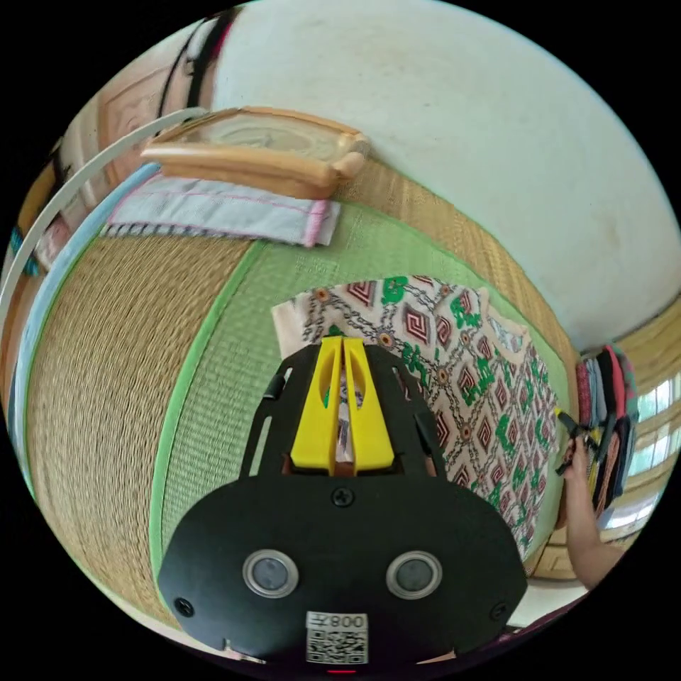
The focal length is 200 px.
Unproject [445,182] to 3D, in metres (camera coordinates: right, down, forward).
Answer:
(0.319, -0.511, 0.442)

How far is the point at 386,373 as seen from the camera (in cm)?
9.5

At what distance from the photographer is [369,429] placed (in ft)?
0.234

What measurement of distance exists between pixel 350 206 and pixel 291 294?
0.212m

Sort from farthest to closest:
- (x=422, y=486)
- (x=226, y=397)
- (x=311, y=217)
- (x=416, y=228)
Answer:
(x=416, y=228) → (x=311, y=217) → (x=226, y=397) → (x=422, y=486)

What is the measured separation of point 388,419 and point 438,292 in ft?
0.869

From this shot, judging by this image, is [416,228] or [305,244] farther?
[416,228]

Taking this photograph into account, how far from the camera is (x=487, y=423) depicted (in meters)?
0.253

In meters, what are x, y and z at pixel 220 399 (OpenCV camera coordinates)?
(-0.118, 0.050, 0.168)

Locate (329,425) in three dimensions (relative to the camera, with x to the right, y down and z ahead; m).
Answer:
(-0.005, 0.030, 0.073)

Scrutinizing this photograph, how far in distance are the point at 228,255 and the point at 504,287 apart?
2.009 feet

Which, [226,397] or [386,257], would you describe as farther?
[386,257]

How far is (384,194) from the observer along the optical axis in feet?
1.140

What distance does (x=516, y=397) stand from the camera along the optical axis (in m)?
0.301

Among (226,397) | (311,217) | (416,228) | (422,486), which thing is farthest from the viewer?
(416,228)

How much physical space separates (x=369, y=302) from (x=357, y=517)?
8.75 inches

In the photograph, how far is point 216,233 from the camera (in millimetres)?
204

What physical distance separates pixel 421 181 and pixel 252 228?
1.838 ft

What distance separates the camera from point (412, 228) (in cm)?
33.3

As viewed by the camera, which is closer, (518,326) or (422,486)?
(422,486)

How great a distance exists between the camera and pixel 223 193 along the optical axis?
0.207 meters

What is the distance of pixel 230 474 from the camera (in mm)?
150

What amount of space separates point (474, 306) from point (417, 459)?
34.1 centimetres
